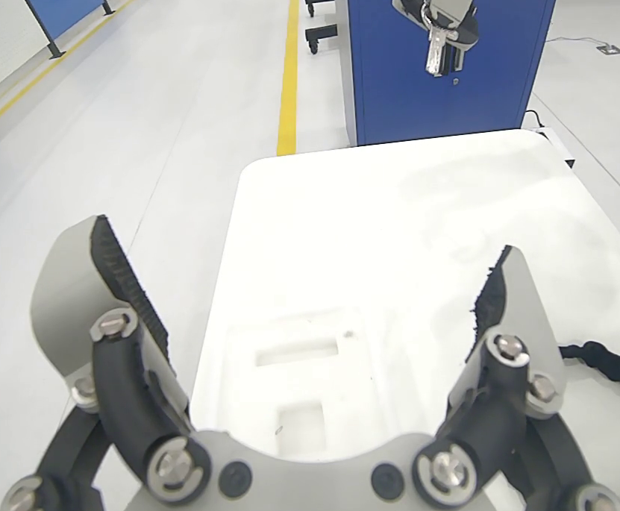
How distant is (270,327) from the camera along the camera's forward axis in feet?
1.485

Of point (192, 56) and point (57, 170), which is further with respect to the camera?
point (192, 56)

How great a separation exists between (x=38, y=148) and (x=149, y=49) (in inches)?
59.78

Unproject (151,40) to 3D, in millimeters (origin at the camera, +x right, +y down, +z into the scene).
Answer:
(-1557, -2103, 3306)

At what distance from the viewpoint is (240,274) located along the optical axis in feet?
1.820

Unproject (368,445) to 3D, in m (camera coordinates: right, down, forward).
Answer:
(0.057, 0.183, 0.351)

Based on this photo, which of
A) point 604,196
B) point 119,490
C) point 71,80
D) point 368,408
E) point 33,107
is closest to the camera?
point 368,408

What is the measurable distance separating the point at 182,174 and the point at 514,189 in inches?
63.49

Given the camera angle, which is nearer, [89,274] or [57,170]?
[89,274]

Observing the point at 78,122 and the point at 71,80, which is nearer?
the point at 78,122

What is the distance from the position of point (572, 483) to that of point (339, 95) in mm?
2248

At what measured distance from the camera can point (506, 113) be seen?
1246 millimetres

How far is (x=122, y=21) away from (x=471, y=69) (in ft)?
15.133

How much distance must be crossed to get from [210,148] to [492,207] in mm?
1663

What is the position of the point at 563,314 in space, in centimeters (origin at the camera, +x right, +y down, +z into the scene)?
(31.5, 7.4, 43.4)

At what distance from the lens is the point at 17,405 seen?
114.6 cm

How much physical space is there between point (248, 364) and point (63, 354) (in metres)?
0.358

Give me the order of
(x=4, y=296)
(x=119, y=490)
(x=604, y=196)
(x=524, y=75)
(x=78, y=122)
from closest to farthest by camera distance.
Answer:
(x=119, y=490) < (x=524, y=75) < (x=604, y=196) < (x=4, y=296) < (x=78, y=122)

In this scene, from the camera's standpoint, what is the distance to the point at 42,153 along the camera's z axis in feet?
7.259

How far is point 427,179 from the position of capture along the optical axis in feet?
2.060

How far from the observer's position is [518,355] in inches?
3.25

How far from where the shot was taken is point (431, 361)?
42.6 centimetres

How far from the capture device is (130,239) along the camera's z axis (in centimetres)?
155.4
